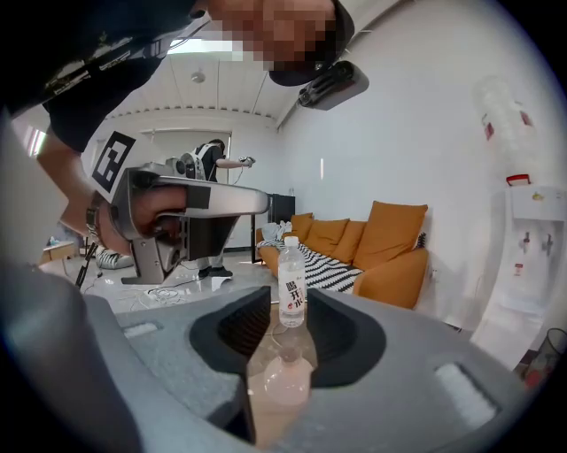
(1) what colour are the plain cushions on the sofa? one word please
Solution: orange
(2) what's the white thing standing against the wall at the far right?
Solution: a water dispenser
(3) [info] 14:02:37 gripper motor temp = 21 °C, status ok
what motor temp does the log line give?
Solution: 21 °c
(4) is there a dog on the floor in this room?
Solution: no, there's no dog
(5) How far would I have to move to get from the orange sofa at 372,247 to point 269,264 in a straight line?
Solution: about 3.3 feet
